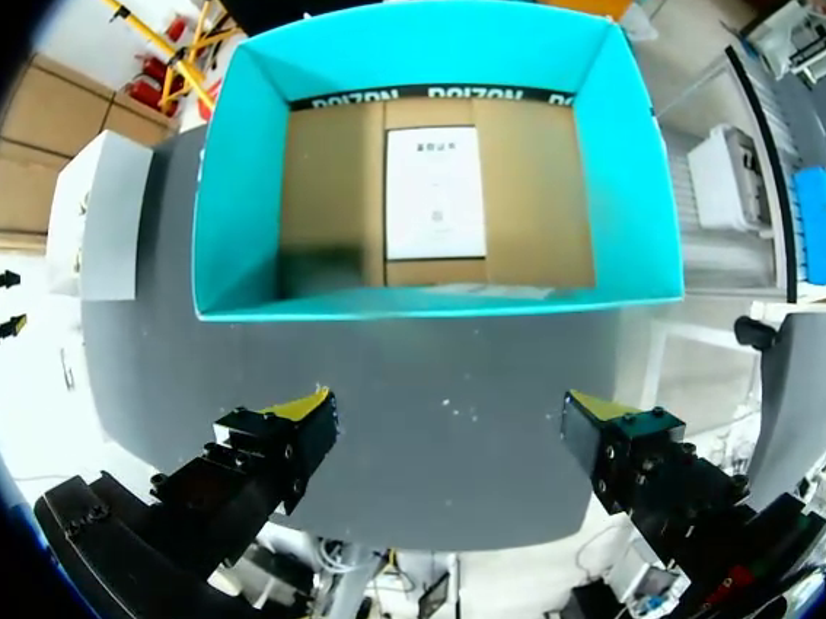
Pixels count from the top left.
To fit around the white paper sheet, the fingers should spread eleven centimetres.
